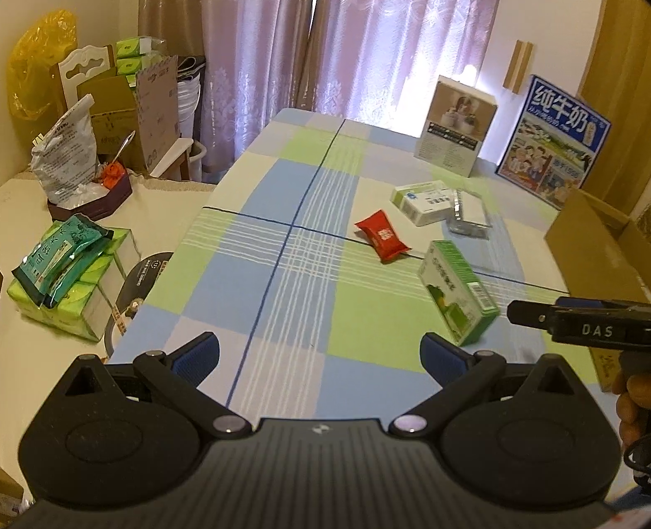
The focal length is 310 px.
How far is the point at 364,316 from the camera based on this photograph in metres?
0.304

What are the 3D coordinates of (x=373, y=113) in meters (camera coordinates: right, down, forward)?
(0.214, -0.661, 1.243)

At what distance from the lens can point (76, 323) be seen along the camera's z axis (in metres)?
0.412

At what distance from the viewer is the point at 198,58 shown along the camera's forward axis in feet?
3.275

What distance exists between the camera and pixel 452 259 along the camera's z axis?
1.034 ft

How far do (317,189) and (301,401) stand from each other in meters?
0.302

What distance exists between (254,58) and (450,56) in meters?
0.816

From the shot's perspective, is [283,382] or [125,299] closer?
[283,382]

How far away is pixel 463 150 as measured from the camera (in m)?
0.539

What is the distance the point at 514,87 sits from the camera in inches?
31.05

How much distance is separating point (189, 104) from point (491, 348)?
1302 mm

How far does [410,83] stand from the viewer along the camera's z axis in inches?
44.54

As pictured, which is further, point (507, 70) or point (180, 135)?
point (180, 135)

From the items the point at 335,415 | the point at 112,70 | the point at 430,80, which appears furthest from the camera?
the point at 430,80

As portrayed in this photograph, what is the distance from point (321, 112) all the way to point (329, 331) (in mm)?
1130

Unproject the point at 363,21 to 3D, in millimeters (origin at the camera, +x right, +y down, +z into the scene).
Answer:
(154, -959, 946)

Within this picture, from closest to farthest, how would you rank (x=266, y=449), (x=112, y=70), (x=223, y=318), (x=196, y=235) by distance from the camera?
1. (x=266, y=449)
2. (x=223, y=318)
3. (x=196, y=235)
4. (x=112, y=70)

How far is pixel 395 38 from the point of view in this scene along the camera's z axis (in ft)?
3.278

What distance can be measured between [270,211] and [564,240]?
1.603ft

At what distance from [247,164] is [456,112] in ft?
1.280

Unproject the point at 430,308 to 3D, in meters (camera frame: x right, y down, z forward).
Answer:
(0.115, 0.048, 0.324)

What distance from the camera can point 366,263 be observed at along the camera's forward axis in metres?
0.355

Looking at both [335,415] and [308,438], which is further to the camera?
[335,415]
